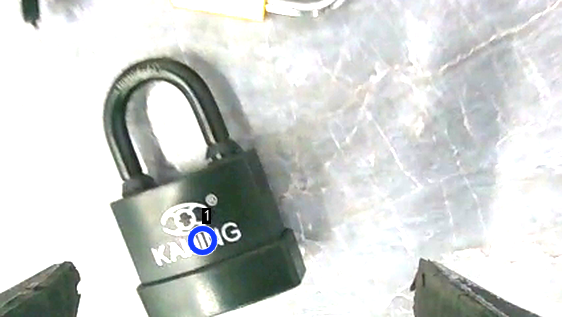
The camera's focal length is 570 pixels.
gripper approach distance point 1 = 2.8 cm
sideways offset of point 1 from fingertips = 1.4 cm left
